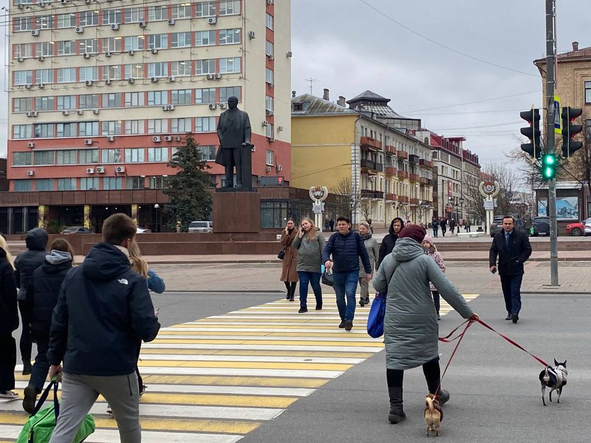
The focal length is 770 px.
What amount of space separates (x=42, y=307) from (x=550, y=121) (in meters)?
15.2

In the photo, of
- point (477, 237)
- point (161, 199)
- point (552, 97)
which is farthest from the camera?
point (161, 199)

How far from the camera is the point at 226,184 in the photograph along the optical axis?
32969 millimetres

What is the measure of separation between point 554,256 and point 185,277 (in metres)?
12.5

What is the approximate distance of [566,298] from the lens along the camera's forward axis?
1715 centimetres

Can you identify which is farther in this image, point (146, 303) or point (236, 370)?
point (236, 370)

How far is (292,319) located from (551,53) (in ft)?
34.3

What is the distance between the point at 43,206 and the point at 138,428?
258ft

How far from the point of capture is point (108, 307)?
4593 mm

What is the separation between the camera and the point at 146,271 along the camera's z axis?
22.1ft

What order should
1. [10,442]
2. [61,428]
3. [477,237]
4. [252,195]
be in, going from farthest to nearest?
[477,237]
[252,195]
[10,442]
[61,428]

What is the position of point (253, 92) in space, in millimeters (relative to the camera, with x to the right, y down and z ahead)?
(-4210, -13099, 77770)

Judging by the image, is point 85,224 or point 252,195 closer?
point 252,195

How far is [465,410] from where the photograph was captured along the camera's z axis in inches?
275

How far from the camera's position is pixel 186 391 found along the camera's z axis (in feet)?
26.1

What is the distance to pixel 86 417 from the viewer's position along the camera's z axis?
4.95m

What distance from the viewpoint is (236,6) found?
76501 mm

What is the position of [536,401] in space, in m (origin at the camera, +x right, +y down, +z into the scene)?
(2.27, 1.70, 7.28)

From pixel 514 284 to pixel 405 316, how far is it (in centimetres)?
706

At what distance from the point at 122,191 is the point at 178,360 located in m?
69.7

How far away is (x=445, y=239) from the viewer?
162 feet

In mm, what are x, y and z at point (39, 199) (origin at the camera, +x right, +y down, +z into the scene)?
(-26523, -2267, 79333)

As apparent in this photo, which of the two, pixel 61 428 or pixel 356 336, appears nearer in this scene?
pixel 61 428
